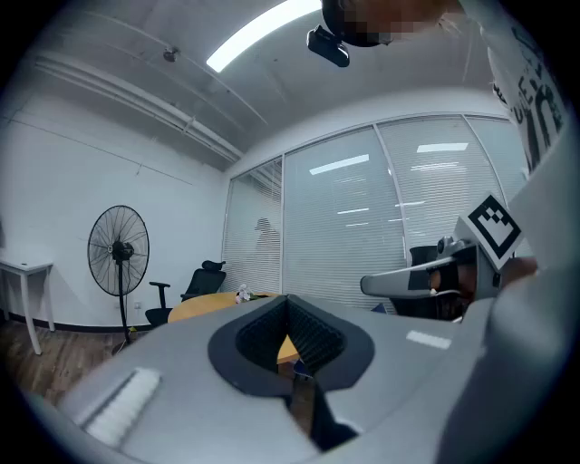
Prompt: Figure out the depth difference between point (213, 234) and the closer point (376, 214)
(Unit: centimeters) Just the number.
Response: 105

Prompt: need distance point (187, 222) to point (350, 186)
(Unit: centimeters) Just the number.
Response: 211

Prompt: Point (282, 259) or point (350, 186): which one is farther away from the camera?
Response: point (282, 259)

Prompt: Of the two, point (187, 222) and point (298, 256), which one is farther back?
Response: point (187, 222)

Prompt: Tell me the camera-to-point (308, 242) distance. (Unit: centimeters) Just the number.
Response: 128

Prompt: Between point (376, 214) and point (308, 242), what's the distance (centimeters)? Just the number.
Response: 65

